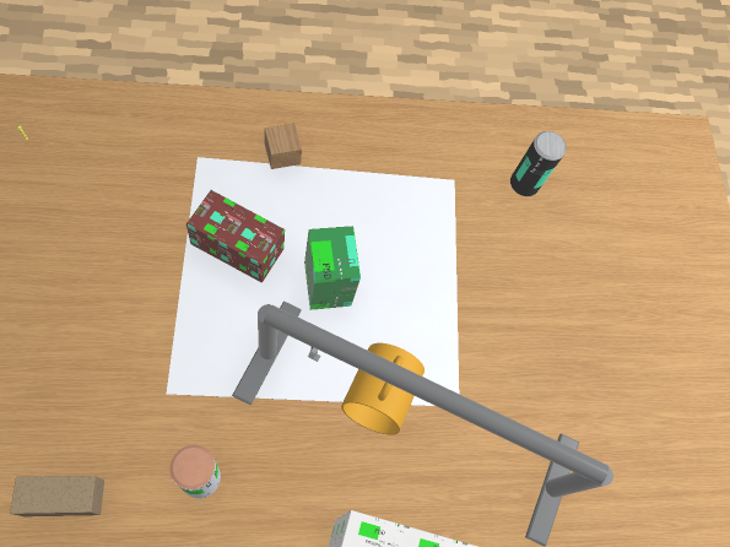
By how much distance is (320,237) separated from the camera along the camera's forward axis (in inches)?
41.47

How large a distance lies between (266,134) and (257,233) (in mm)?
189

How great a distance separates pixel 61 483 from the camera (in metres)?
0.962

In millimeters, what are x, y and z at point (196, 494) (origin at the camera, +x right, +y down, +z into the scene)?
(-217, 286, 978)

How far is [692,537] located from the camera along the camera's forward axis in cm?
109.2

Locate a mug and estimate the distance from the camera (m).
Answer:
(380, 394), 0.952 m

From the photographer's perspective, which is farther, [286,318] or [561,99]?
[561,99]

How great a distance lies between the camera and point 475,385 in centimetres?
113.6

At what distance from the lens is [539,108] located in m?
1.339

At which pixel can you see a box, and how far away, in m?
[236, 236], 1.094 m

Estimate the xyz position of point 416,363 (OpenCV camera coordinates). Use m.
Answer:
(0.070, 0.122, 1.009)

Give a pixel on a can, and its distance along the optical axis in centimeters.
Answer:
[537,163], 116.7 centimeters

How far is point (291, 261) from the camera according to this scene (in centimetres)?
117.2

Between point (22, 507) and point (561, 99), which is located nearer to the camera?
point (22, 507)

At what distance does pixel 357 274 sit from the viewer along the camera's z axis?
3.412 feet

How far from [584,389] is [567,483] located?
0.198 metres

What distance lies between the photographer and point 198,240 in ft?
3.708

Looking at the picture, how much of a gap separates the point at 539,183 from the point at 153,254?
62.6 centimetres

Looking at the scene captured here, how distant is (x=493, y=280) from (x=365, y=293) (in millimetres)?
214
